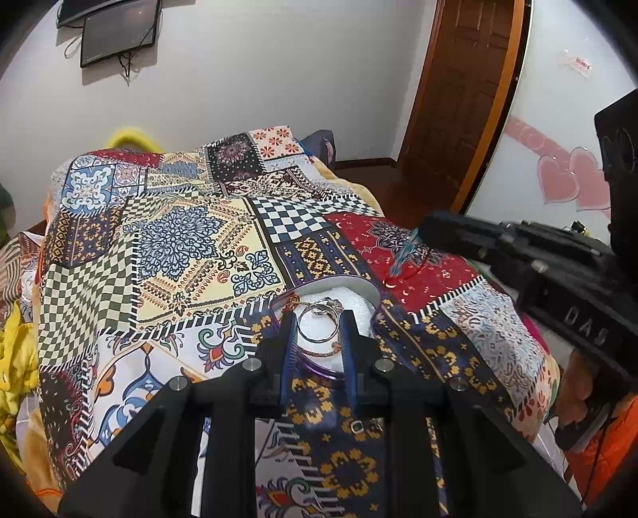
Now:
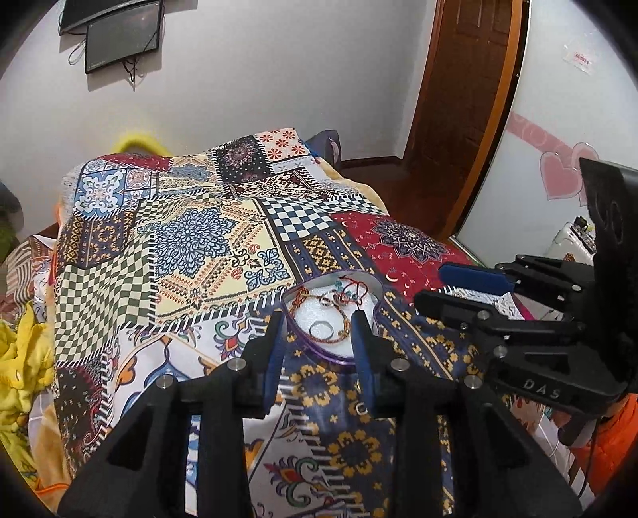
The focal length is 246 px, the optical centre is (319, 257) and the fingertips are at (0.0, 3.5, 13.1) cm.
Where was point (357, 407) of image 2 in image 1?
[352, 425]
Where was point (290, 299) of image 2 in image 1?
[279, 307]
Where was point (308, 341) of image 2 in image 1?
[298, 354]
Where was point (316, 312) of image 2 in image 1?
[307, 321]
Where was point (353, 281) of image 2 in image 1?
[347, 288]
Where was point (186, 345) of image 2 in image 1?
[168, 354]
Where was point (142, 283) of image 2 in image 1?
[124, 285]
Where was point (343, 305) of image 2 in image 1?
[337, 313]
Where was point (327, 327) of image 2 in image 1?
[320, 338]
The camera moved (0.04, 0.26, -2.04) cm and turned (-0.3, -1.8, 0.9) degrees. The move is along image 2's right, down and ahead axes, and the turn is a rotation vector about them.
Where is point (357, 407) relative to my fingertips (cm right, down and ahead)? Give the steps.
Same point in image 1: (352, 425)
Lens distortion: too large to triangulate
Depth by eye ≈ 17.6 cm
Right of the camera ≈ 3.1 cm
Down from the camera ≈ 12.5 cm
Offset = (right, down, depth) − fingertips = (3.1, 12.5, 17.6) − (0.0, 3.5, 13.1) = (3.1, 9.0, 4.5) cm
If I closed now, would that point be between the fingertips? no
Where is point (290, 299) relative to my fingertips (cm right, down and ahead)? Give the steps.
Same point in image 1: (279, 307)
Lens distortion: small
With the camera's turn undone = (279, 307) rotated by (0.3, 1.8, -0.9) degrees = (288, 306)
Shift in y = 306 − 299 = 7 px, too small to triangulate
Depth by eye ≈ 23.5 cm
Right of the camera ≈ -2.9 cm
Down from the camera ≈ 4.1 cm
Offset = (right, down, depth) − fingertips = (-2.9, 4.1, 23.5) − (0.0, 3.5, 13.1) = (-2.9, 0.6, 10.4) cm
If I closed now, would that point be between the fingertips? no
